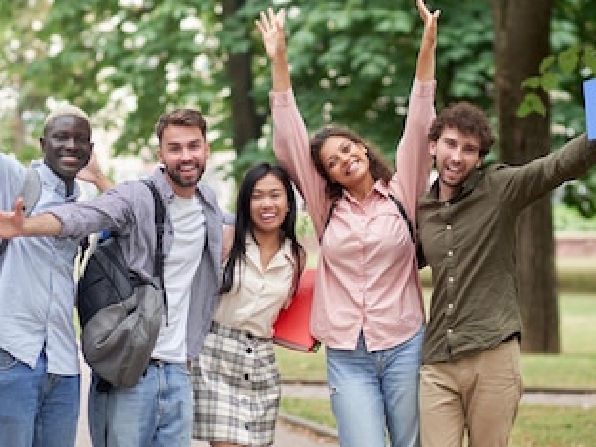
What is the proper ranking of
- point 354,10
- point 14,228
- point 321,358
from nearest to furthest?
point 14,228 → point 321,358 → point 354,10

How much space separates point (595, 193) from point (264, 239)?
30.1 metres

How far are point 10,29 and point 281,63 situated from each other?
1043 inches

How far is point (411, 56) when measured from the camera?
33.4m

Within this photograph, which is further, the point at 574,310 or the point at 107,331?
the point at 574,310

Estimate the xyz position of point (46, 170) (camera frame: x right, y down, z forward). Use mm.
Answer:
(-920, -192, 7834)

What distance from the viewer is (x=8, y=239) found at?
7.73 meters

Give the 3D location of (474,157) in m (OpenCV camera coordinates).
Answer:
(0.67, -0.25, 8.09)

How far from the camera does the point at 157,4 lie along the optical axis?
32973 mm

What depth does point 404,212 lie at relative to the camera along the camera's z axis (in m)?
8.22

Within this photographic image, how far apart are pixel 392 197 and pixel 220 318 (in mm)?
821

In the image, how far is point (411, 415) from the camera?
26.5 ft

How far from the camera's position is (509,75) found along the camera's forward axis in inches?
852

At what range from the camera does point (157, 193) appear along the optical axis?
788cm

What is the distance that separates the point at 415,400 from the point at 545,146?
14204 millimetres

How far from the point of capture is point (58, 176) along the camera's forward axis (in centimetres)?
784

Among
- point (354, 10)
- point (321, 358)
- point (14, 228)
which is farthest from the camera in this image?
point (354, 10)

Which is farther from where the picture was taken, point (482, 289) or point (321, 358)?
point (321, 358)

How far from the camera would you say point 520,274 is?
75.8 feet

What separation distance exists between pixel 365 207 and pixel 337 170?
0.61ft

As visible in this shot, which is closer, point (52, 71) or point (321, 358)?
point (321, 358)

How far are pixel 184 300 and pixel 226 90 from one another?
27299mm

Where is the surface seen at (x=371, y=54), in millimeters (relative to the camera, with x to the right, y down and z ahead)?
(1101, -2532, 32169)
